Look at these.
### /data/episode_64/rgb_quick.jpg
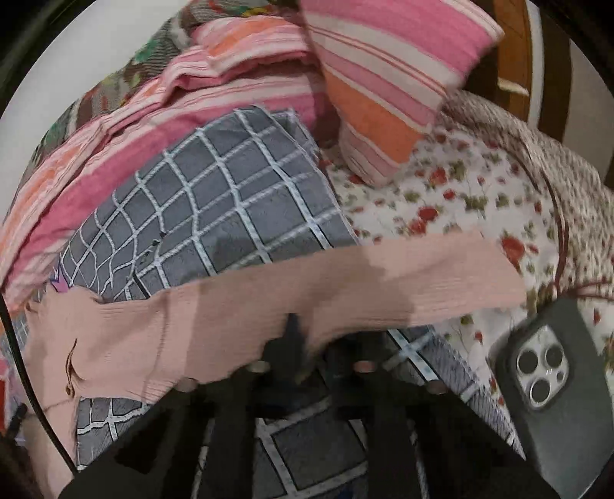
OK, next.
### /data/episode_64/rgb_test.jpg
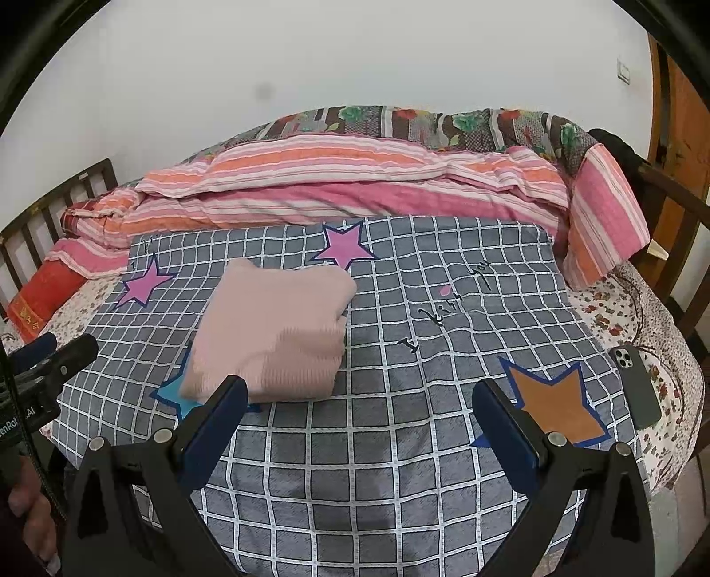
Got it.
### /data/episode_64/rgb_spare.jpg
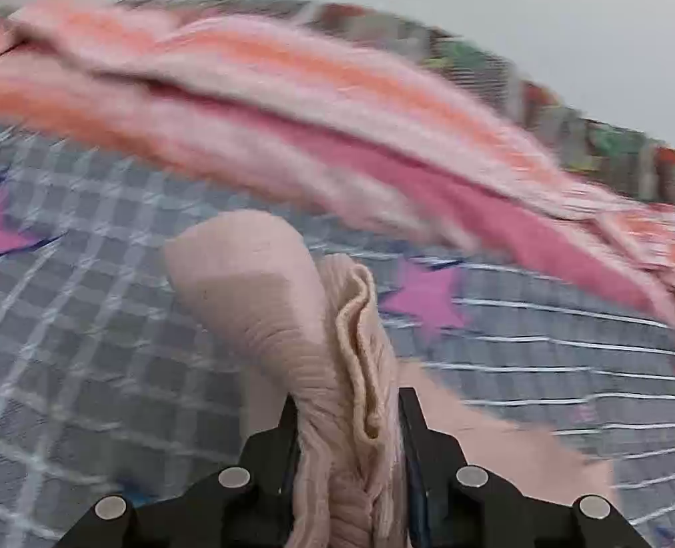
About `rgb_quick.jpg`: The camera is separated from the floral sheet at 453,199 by 167 millimeters.
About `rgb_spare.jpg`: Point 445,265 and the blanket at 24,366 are 401 millimeters apart.
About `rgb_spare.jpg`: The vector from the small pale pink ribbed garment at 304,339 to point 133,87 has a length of 411 millimeters.
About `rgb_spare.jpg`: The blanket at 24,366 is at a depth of 216 millimeters.
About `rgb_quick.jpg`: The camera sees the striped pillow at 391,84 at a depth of 126 millimeters.
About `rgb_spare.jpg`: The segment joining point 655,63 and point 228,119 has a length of 725 millimeters.
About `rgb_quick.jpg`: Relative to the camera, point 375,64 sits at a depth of 124 millimeters.
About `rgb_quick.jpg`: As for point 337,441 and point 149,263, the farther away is point 149,263.
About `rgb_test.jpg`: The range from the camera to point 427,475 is 221 millimeters.
